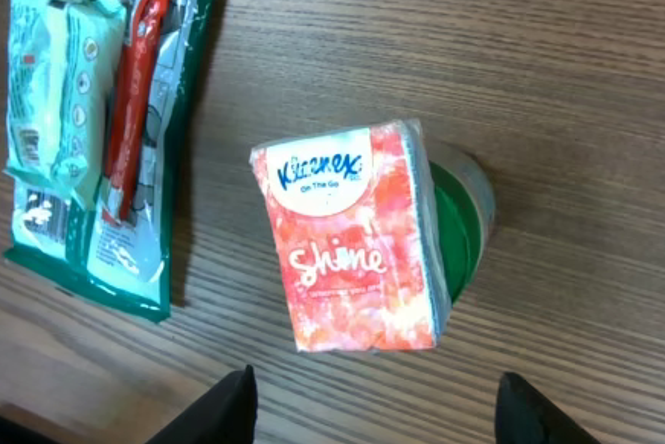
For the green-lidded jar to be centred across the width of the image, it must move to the left.
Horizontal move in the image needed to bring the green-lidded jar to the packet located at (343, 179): left.
